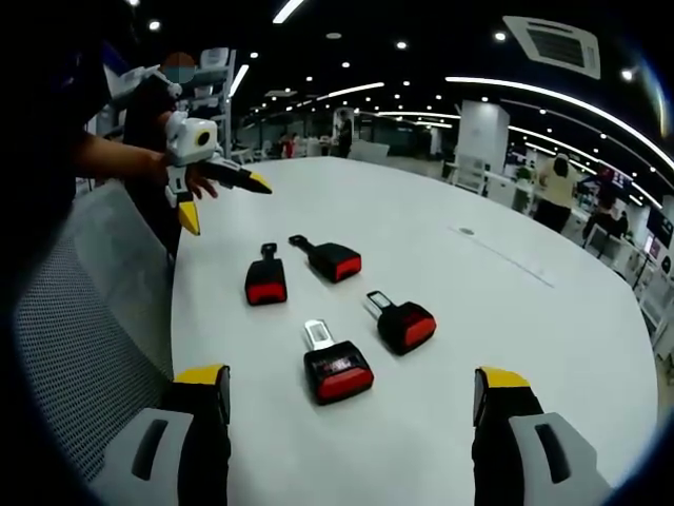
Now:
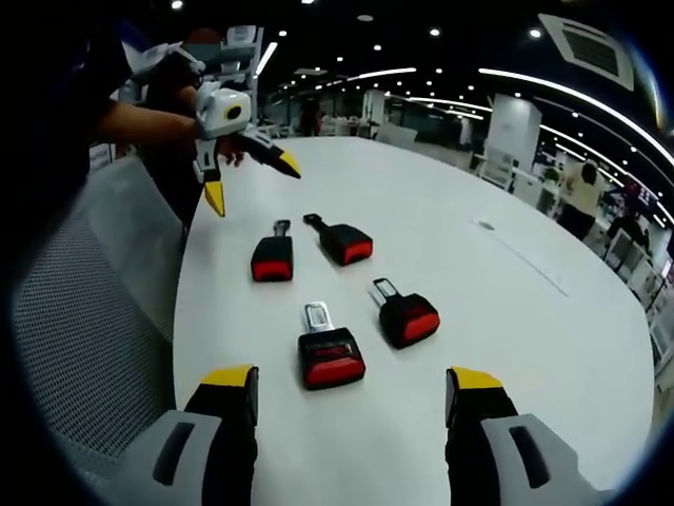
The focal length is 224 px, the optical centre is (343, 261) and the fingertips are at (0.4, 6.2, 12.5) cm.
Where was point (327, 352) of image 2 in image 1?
[334, 366]
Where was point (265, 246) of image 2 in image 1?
[256, 270]
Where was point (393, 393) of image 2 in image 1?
[403, 398]
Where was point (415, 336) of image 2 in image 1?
[415, 342]
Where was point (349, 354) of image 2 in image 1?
[356, 365]
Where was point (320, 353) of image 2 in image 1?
[328, 368]
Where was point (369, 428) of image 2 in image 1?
[385, 434]
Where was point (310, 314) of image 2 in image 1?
[310, 332]
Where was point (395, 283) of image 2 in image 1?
[388, 294]
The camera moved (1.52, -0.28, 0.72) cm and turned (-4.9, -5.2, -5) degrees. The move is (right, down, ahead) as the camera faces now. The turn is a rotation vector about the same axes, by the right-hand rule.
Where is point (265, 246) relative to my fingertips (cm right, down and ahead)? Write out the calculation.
In image 1: (256, 270)
Lens distortion: too large to triangulate
Estimated depth ≈ 27.9 cm
Right of the camera ≈ -10.2 cm
Down from the camera ≈ -2.0 cm
From the fingertips = (right, down, depth) - fingertips = (-10.2, -2.0, 27.9) - (0.4, 6.2, 12.5) = (-10.6, -8.2, 15.4) cm
Between the fingers? no
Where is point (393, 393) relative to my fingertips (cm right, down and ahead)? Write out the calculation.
In image 1: (403, 398)
Lens distortion: noticeable, but triangulation still works here
Without the rotation = (403, 398) rotated by (4.9, 5.2, 5) degrees = (411, 381)
Shift in x = 411 - 393 = 18 px
Pixels from centre = 411 - 343 = 68 px
Depth = (focal length × move right - pixels from centre × move ahead) / shift = (224 × 1.52 - 68 × 0.72) / 18 = (340.48 - 48.96) / 18 = 291.52 / 18 = 16.2 cm
Right of the camera ≈ 4.2 cm
Down from the camera ≈ 11.2 cm
From the fingertips = (right, down, depth) - fingertips = (4.2, 11.2, 16.2) - (0.4, 6.2, 12.5) = (3.8, 5.0, 3.7) cm
Between the fingers? no
